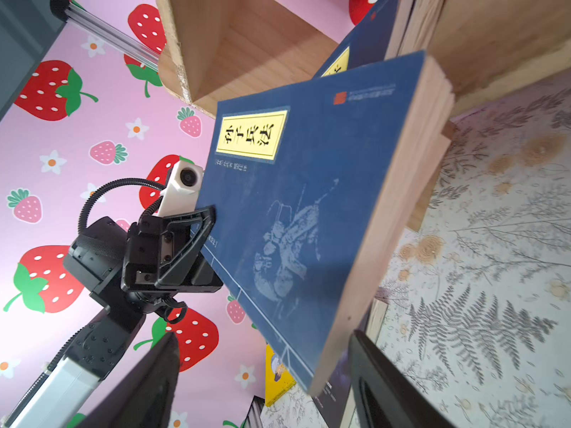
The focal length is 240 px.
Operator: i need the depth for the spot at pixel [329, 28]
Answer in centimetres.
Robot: The depth is 44.7 centimetres.
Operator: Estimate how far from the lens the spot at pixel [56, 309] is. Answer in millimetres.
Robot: I'd estimate 579 millimetres.
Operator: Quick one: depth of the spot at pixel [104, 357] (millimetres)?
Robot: Approximately 269 millimetres.
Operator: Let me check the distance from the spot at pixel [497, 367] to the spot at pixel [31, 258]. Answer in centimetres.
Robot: About 93.1 centimetres, straight-line.
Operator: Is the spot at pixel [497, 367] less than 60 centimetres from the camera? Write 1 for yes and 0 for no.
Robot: 1
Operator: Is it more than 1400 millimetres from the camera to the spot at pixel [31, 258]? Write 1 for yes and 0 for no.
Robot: 0
